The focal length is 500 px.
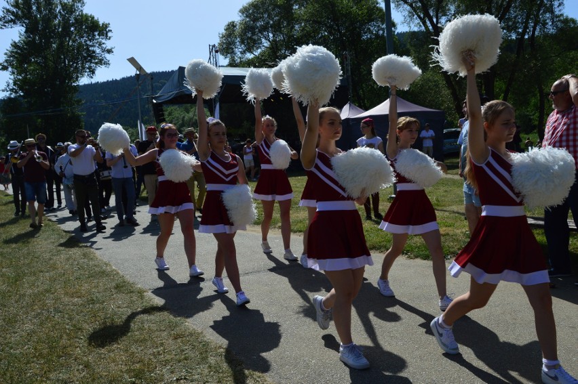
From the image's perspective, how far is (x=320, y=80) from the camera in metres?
3.44

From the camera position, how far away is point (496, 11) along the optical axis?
26.4 metres

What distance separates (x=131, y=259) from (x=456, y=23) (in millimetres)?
5967

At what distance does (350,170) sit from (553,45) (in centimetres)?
2946

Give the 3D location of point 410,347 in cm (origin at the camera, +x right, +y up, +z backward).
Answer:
(94, -122, -387)

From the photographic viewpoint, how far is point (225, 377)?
3.46 meters

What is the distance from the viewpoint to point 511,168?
3.32 meters

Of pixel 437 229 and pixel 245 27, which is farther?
pixel 245 27

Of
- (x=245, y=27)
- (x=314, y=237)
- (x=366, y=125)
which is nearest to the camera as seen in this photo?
(x=314, y=237)

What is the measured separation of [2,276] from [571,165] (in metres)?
6.99

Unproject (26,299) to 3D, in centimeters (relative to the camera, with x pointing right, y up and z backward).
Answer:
(-300, -123, -565)

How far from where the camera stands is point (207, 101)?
82.7 ft

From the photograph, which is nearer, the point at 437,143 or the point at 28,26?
the point at 437,143

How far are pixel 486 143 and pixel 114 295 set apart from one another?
4.30 m

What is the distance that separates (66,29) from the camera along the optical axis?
49.1m

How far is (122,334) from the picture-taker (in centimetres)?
440

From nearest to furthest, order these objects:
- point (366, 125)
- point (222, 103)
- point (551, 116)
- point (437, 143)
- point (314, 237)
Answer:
1. point (314, 237)
2. point (551, 116)
3. point (366, 125)
4. point (437, 143)
5. point (222, 103)

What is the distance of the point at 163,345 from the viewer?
4.10 metres

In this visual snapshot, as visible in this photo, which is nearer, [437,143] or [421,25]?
[437,143]

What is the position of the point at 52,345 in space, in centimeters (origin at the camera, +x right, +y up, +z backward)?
(-201, -131, -422)

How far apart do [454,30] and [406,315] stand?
2.56m

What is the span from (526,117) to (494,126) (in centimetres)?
5386

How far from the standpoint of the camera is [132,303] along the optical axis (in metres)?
5.30
